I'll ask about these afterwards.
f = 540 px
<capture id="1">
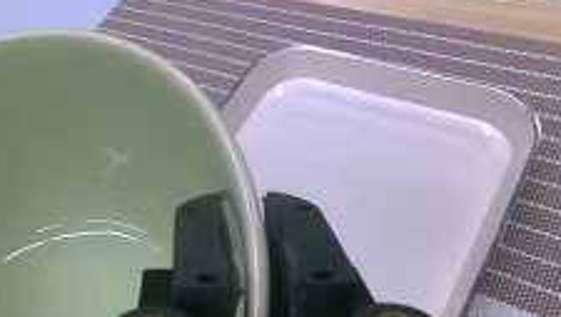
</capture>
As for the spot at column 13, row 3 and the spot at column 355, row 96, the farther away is the spot at column 13, row 3.
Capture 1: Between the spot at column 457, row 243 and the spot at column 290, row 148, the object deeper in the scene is the spot at column 290, row 148.
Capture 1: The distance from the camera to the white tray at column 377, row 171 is 28.3 centimetres.
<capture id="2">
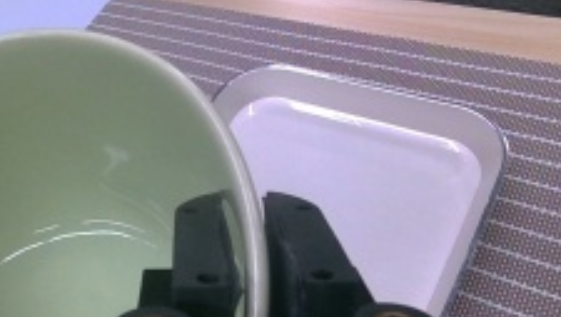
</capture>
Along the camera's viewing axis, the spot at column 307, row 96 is 31.4 centimetres out.
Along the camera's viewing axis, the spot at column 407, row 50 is 33.2 centimetres out.
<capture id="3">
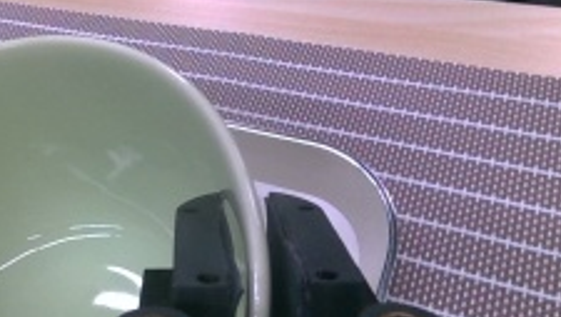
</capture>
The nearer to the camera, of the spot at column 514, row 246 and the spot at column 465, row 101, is the spot at column 514, row 246.
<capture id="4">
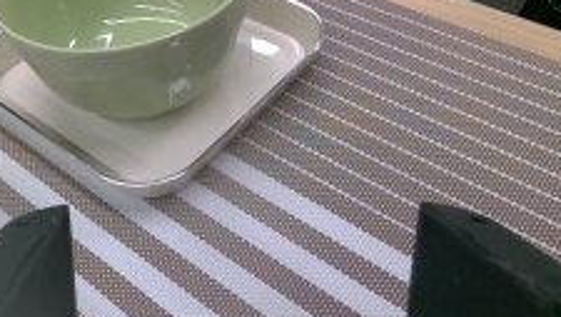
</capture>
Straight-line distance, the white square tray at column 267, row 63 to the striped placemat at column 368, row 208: 10.3 centimetres.
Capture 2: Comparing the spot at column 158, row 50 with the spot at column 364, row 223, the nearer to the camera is the spot at column 364, row 223.
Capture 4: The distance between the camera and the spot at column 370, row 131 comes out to 27.5 centimetres.
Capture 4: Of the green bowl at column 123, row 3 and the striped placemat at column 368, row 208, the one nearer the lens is the striped placemat.
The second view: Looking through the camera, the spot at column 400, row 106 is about 29.1 centimetres away.
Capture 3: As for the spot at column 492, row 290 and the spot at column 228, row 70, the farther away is the spot at column 228, row 70.
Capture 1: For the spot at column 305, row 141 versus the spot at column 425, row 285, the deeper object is the spot at column 305, row 141.
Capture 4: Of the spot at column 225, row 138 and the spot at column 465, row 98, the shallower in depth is the spot at column 225, row 138.
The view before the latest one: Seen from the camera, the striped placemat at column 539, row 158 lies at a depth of 17.4 centimetres.
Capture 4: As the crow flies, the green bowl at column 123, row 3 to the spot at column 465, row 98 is 18.6 centimetres.
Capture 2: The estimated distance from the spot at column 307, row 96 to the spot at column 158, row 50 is 12.2 centimetres.
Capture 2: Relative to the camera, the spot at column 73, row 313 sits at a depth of 17.0 centimetres.
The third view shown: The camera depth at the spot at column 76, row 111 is 15.6 centimetres.
